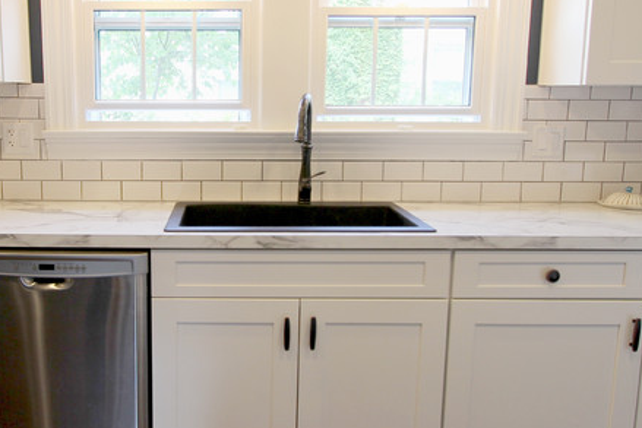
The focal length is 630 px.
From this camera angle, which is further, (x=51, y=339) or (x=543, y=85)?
(x=543, y=85)

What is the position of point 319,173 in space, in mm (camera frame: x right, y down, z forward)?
(-23, -159, 2459)

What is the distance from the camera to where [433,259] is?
81.7 inches

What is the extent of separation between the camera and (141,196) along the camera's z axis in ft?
8.10

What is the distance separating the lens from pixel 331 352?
2071 mm

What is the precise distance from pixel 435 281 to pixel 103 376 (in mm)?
1086

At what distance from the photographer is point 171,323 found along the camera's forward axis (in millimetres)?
1967

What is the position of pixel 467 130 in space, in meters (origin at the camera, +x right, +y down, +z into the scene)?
(0.56, -0.34, 2.66)

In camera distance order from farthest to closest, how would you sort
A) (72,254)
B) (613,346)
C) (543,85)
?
(543,85)
(613,346)
(72,254)

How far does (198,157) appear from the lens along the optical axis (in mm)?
2484

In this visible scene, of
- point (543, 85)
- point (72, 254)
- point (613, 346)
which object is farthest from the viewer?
point (543, 85)

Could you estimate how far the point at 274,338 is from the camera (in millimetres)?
2032

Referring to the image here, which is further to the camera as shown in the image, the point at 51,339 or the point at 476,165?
the point at 476,165

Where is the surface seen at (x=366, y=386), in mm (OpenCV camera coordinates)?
(127, 553, 2112)

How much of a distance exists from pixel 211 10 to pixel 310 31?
0.41 m

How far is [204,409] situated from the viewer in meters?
2.04

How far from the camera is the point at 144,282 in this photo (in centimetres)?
193

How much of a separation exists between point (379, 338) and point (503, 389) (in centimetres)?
44

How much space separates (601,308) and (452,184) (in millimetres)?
739

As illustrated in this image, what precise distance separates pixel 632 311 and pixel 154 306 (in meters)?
1.50

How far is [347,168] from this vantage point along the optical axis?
8.54 ft

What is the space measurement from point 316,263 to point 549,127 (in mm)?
1255

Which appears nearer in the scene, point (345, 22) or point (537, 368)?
point (537, 368)
